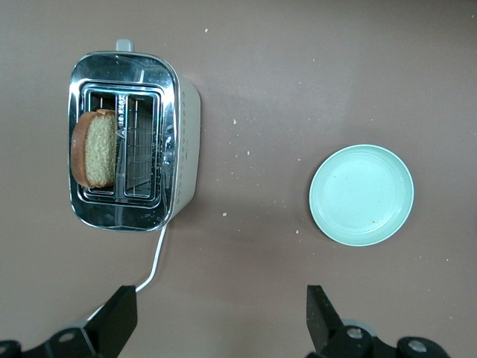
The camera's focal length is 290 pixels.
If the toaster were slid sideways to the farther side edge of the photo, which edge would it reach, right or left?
right

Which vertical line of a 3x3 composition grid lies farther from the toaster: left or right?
right

